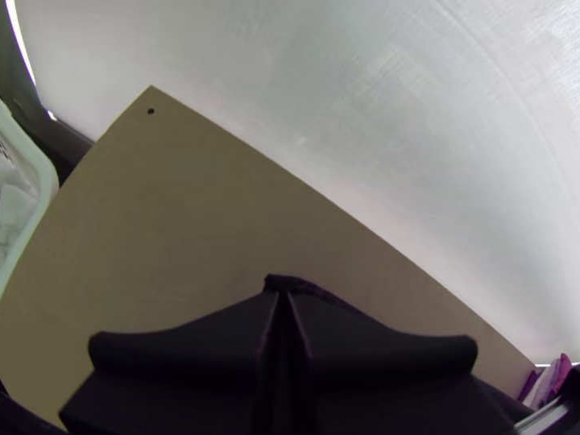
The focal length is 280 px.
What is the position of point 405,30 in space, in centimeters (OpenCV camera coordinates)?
(8.3, -13.3, 15.2)

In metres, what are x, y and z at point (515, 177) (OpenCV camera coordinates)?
(0.220, -0.040, 0.203)

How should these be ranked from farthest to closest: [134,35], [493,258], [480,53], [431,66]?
[493,258]
[134,35]
[431,66]
[480,53]

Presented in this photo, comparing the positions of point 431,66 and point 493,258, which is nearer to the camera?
point 431,66

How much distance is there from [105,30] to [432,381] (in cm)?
41.2

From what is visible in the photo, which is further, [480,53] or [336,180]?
[336,180]

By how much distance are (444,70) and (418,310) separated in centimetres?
26.1

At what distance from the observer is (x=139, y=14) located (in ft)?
0.664

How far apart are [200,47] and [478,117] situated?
0.263 meters

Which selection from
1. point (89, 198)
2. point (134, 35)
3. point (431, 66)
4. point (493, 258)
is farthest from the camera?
point (493, 258)

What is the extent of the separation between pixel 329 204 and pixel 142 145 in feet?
0.628

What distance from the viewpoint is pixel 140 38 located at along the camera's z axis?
0.233m

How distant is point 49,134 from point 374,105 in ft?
2.456

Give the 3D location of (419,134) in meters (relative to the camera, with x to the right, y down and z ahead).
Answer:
(0.118, -0.075, 0.226)

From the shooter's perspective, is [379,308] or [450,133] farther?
[379,308]

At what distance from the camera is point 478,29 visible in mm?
122

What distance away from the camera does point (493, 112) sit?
0.550 feet

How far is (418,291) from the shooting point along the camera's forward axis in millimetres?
304

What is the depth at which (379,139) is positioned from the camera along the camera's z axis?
25.3cm

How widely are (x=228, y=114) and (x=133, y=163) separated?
126mm

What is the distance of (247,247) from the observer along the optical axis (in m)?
0.238

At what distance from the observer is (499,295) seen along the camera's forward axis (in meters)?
0.366

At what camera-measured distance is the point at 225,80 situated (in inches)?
10.24
